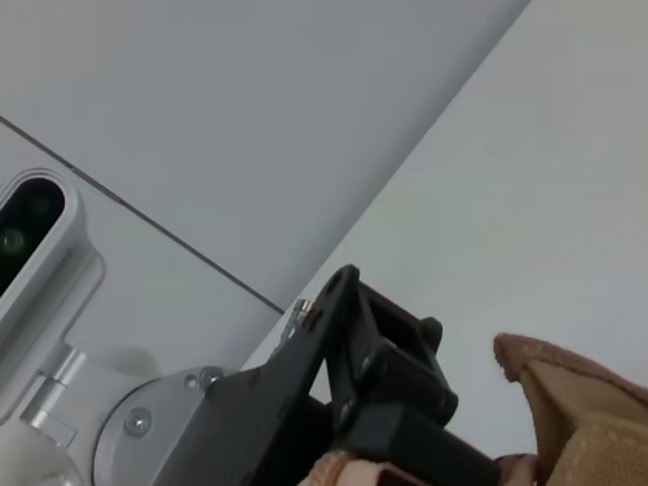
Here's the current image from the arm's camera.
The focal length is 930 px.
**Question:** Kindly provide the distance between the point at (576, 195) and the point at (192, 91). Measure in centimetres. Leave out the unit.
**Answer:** 30.8

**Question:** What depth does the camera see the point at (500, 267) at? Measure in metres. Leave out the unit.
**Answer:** 0.606

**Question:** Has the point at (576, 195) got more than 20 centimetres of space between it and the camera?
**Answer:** Yes

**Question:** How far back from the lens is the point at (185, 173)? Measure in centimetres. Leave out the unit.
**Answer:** 74.3

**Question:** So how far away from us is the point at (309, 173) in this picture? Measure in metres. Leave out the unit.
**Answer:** 0.779

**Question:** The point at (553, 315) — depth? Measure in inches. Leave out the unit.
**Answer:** 21.5

